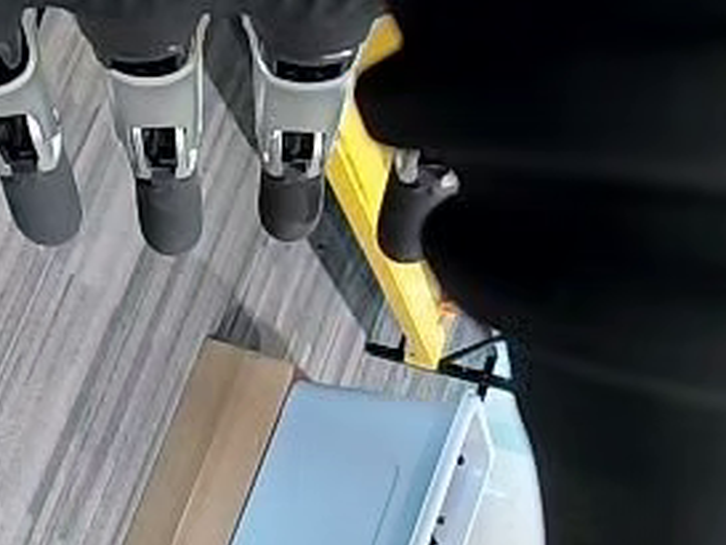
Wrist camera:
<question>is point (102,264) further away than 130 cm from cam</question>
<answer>No</answer>
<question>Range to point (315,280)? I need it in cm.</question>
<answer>120.1 cm</answer>
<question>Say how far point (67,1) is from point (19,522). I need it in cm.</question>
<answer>75.2 cm</answer>
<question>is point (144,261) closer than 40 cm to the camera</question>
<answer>No</answer>
